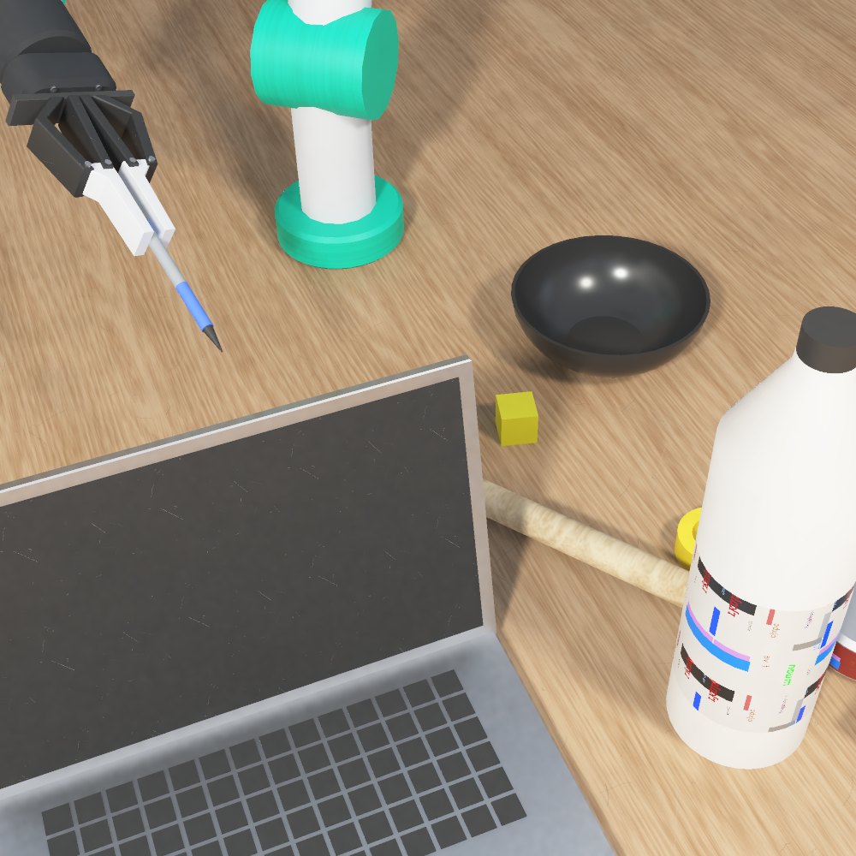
Q1. Estimate the distance that separates the cube at column 516, row 419 and the bowl at column 609, row 304.
(A) 187 mm
(B) 395 mm
A1. (A) 187 mm

Q2. distance from camera to the bowl at column 609, row 304?
(A) 1085 mm
(B) 2362 mm
A2. (A) 1085 mm

Q3. Which has the larger distance to the camera, the cube at column 516, row 419 or the pen at column 182, row 288?
(A) the pen
(B) the cube
A3. (B) the cube

Q4. The bottle at column 771, row 555 or the point at column 617, row 58: which one is farther away from the camera?
(A) the bottle at column 771, row 555
(B) the point at column 617, row 58
A4. (B) the point at column 617, row 58

Q5. I'd like to know the distance between the bottle at column 771, row 555 and the pen at column 182, row 288.
(A) 410 mm
(B) 125 mm
(C) 227 mm
(D) 743 mm
A5. (A) 410 mm

Q6. Between the point at column 537, row 74 and the point at column 122, row 849, what's closest to the camera?
(A) the point at column 122, row 849
(B) the point at column 537, row 74
A6. (A) the point at column 122, row 849

Q7. What's the range from the camera to the point at column 463, row 419?
(A) 1081 mm
(B) 738 mm
A7. (B) 738 mm

